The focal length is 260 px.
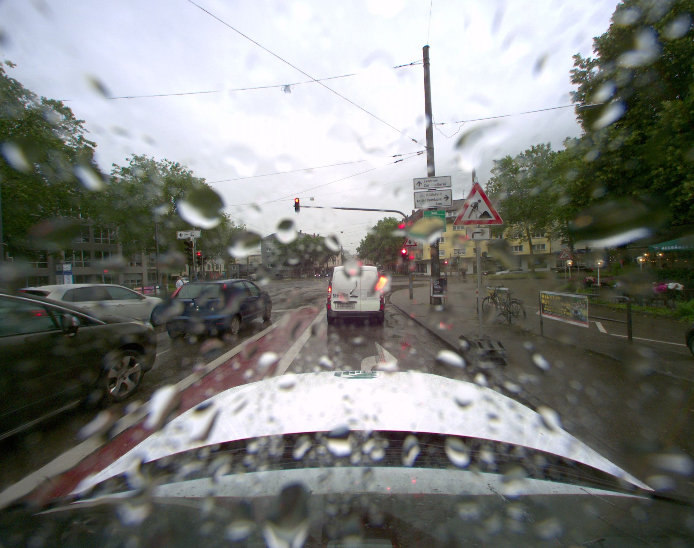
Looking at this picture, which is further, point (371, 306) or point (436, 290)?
point (436, 290)

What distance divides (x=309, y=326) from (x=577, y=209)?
82.1 feet

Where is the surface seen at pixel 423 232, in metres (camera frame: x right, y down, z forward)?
(3.30, -1.81, 11.92)

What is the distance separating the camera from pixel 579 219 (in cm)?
2012

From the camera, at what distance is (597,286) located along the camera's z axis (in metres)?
13.1

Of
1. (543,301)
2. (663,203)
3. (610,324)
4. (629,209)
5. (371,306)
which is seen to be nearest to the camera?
(543,301)

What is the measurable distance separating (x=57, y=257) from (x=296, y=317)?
45.1 metres

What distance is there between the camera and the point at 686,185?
11.1 metres

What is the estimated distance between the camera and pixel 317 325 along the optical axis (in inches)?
298

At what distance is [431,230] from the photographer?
1202cm

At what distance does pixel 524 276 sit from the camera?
107ft

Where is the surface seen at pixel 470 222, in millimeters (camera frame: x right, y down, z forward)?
(2014, -844, 4404)

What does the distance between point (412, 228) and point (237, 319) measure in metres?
8.90

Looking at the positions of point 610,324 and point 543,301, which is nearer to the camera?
point 543,301

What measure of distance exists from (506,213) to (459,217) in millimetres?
33577

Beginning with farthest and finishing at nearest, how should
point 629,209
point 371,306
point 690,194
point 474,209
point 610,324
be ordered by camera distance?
point 629,209 > point 690,194 > point 610,324 > point 371,306 > point 474,209

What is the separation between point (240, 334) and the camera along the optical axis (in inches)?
242

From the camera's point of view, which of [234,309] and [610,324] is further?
[610,324]

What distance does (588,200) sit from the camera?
16026mm

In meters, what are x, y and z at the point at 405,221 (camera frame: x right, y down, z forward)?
(2.60, -2.42, 12.55)

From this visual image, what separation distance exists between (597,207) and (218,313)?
21.3 meters

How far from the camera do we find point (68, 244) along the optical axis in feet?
114

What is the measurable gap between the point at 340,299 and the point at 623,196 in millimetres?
17843
